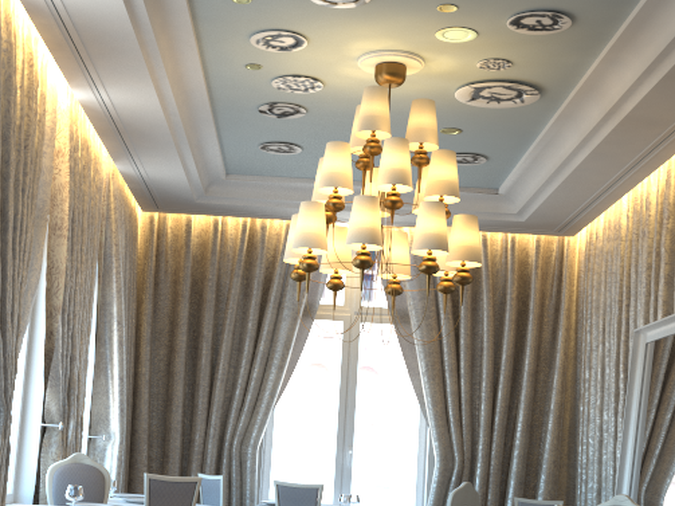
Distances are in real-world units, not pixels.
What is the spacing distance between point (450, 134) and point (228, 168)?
2.70m

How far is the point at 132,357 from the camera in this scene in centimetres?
1322

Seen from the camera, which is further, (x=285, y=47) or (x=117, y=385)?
(x=117, y=385)

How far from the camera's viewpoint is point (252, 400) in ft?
43.8

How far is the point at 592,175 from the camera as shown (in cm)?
1115

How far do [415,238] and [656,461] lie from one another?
290 cm

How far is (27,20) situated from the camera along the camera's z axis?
8271 millimetres

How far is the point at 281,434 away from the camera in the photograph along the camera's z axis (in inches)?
795

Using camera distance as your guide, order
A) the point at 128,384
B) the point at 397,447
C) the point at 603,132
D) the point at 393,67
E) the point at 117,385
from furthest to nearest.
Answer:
1. the point at 397,447
2. the point at 128,384
3. the point at 117,385
4. the point at 603,132
5. the point at 393,67

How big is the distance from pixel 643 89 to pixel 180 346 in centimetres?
648

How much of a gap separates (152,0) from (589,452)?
7301 millimetres

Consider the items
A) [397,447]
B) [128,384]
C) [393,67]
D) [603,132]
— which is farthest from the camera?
[397,447]

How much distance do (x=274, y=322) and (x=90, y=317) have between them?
3341 mm

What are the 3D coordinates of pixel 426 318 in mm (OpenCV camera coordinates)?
(987, 746, 13624)

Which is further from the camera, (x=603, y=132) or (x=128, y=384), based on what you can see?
(x=128, y=384)

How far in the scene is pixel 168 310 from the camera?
13.8 metres

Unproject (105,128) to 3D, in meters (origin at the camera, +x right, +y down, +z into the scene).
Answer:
(-2.04, -1.10, 10.33)

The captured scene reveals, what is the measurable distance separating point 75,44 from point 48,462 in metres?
3.60

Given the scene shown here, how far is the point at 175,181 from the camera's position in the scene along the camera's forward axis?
12.2 meters

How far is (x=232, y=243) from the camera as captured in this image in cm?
1396

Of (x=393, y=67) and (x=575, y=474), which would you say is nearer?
(x=393, y=67)

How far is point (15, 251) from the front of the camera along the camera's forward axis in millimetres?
7840

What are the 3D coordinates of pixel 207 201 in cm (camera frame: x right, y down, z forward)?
(-144, -57, 1315)
